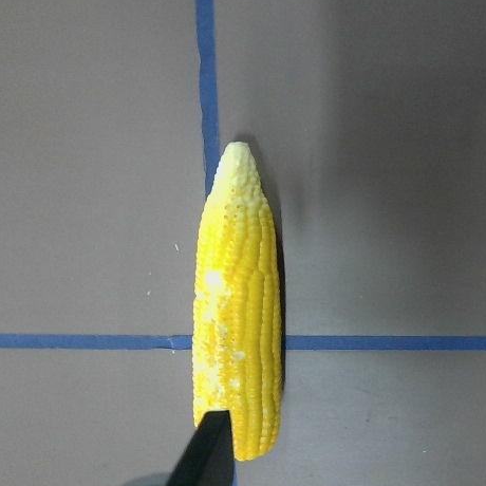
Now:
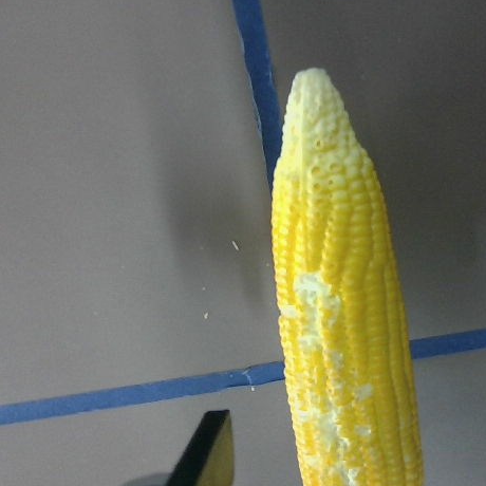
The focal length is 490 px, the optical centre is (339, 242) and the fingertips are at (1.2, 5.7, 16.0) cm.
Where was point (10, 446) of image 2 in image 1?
out of view
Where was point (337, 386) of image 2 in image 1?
[221, 349]
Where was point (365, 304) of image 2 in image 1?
[247, 297]
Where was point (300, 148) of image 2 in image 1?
[221, 191]
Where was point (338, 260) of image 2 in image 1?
[233, 266]
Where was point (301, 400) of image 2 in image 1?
[198, 357]
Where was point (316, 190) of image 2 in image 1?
[225, 219]
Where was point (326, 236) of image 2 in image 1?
[228, 249]
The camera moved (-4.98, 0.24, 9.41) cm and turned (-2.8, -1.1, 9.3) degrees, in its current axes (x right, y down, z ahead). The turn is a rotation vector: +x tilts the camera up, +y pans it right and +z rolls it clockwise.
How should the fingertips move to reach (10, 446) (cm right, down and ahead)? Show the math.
In image 1: out of view, so can't triangulate
Depth by eye: about 23.6 cm
Right of the camera: about -16.0 cm
Down from the camera: about 9.9 cm
From the fingertips = (right, down, depth) - fingertips = (-16.0, 9.9, 23.6) - (1.2, 5.7, 16.0) = (-17.2, 4.2, 7.6) cm
Between the fingers? no
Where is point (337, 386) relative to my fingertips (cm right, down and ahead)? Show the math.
In image 1: (221, 349)
Lens distortion: small
Without the rotation = (221, 349) rotated by (2.8, 1.1, -9.3) degrees = (249, 340)
Disparity in x = 249 - 337 = -88 px
Pixels from centre = 249 - 339 = -90 px
Depth = (focal length * move right - pixels from centre * move ahead) / disparity = (490 * (-4.98) - (-90) * 9.41) / (-88) = (-2440.2 - (-846.9)) / (-88) = -1593.3 / (-88) = 18.1 cm
Right of the camera = (x - centre x) * depth / focal length = (337 - 339) * 18.1 / 490 = -0.1 cm
Down from the camera = (y - centre y) * depth / focal length = (386 - 242) * 18.1 / 490 = 5.3 cm
From the fingertips = (right, down, depth) - fingertips = (-0.1, 5.3, 18.1) - (1.2, 5.7, 16.0) = (-1.3, -0.4, 2.1) cm
Between the fingers? no
